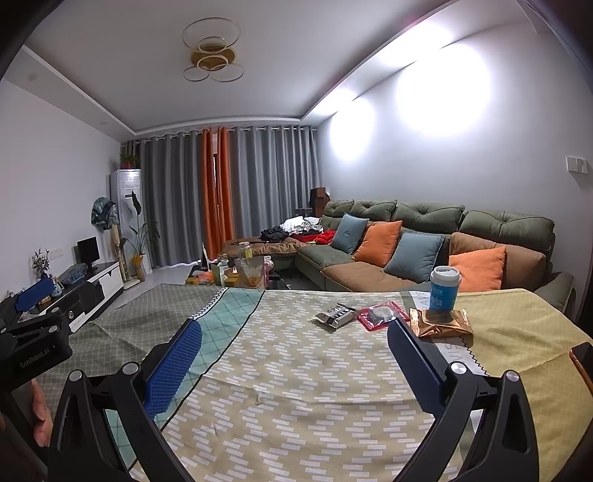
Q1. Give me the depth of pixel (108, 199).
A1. Around 93.8in.

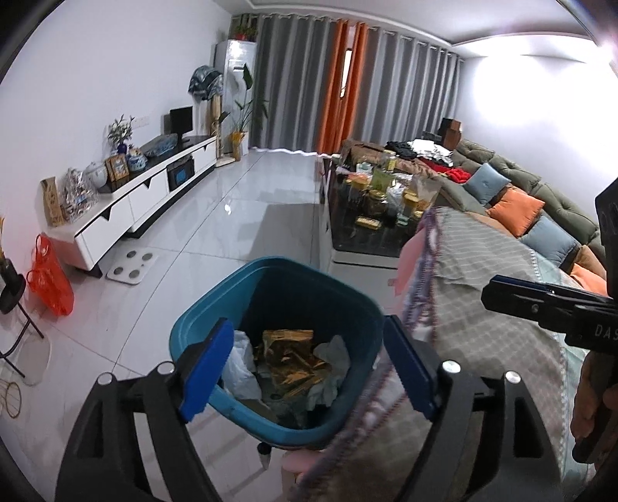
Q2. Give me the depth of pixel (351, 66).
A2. Around 98.9in.

